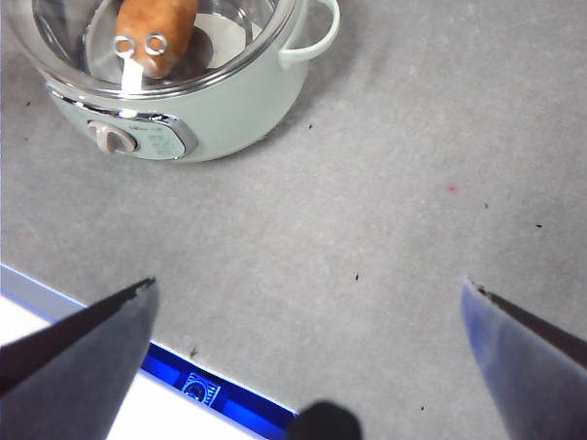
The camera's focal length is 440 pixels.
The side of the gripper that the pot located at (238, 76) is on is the left.
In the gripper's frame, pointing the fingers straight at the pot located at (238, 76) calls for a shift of 60 millimeters to the left and 43 millimeters up.
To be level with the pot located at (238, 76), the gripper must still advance 232 millimeters.
